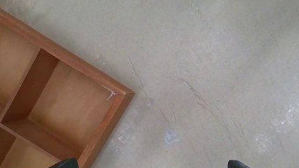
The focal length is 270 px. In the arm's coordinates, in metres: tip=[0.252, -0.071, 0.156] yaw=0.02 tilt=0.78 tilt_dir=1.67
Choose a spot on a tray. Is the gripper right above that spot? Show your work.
Tray: at (39, 38)
Spot straight below the gripper: (169, 133)
Error right in the image ≈ -0.115 m
Error up in the image ≈ 0.091 m
Image right, in the arm's axes = (cos(yaw), sin(yaw)) = (cos(0.02), sin(0.02)) = (1.000, 0.020)
Image up, in the arm's axes = (-sin(yaw), cos(yaw)) = (-0.020, 1.000)
Move = error right × image right + error up × image up = -0.115 × (1.000, 0.020) + 0.091 × (-0.020, 1.000) = (-0.117, 0.089) m
New position = tip + move = (0.252, -0.071) + (-0.117, 0.089) = (0.135, 0.018) m
Length of the move = √((-0.117)² + 0.089²) = 0.147 m
Lined up (within 0.02 m)? 0.147 ≥ 0.02, so no
